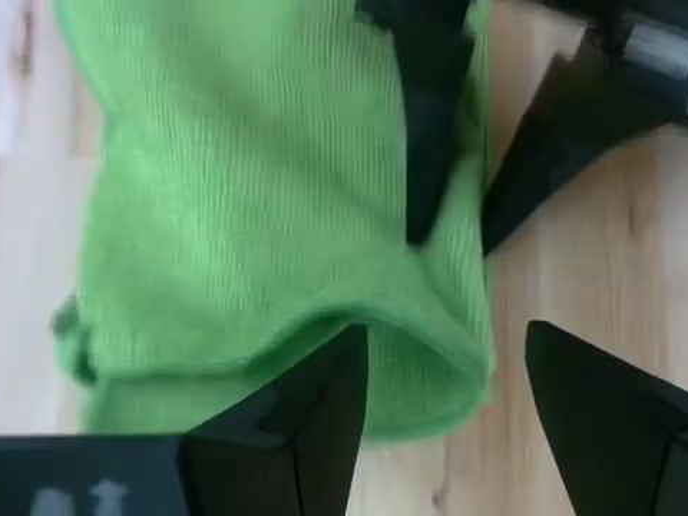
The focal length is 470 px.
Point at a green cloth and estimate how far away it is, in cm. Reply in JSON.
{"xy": [245, 251], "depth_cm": 16.0}
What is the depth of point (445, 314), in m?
0.14
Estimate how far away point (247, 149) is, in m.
0.16
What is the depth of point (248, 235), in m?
0.16
